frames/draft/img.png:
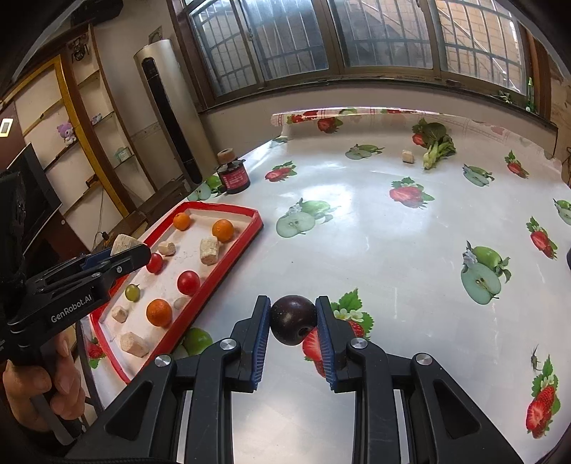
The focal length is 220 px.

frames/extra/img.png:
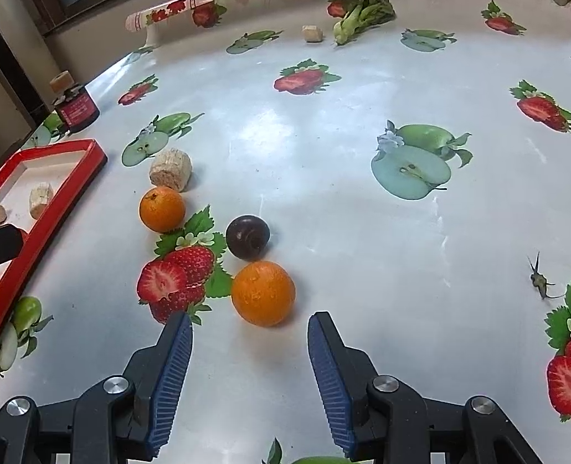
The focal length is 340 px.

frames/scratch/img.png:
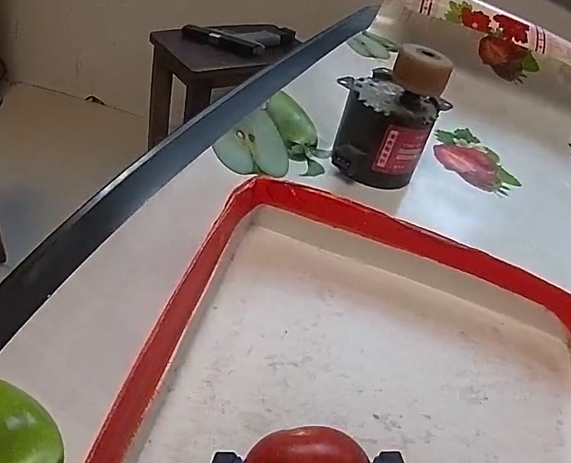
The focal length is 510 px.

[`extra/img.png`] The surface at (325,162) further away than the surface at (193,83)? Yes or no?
no
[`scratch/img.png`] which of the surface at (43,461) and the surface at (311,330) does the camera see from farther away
surface at (311,330)
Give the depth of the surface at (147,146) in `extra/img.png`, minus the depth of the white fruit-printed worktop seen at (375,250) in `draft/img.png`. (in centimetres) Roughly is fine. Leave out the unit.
9
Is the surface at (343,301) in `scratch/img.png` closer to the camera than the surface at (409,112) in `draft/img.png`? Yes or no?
yes
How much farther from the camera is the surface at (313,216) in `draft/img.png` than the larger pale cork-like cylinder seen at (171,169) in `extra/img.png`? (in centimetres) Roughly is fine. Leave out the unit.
8
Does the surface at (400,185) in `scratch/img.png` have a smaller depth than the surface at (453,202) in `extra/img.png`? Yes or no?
no
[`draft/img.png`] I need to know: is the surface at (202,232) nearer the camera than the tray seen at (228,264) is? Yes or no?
no
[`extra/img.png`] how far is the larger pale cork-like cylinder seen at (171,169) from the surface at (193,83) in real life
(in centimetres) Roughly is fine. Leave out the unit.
22
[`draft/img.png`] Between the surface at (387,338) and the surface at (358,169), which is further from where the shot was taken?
surface at (358,169)
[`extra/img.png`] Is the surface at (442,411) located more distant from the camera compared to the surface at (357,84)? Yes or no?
no
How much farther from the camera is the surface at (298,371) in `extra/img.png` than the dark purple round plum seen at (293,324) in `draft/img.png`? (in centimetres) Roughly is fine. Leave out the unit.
5
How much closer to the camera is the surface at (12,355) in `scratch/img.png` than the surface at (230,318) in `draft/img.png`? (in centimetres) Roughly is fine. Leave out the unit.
7
